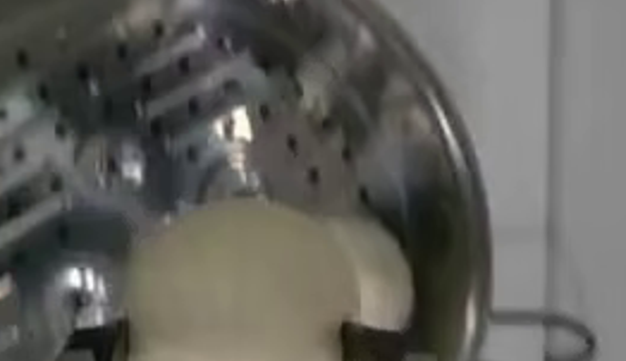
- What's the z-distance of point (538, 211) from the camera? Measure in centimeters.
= 65.6
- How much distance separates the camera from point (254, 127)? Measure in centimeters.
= 43.2
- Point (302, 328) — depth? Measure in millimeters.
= 225
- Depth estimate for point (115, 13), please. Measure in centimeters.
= 42.2
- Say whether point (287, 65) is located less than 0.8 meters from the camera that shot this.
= Yes
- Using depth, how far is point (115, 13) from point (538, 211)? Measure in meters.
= 0.388
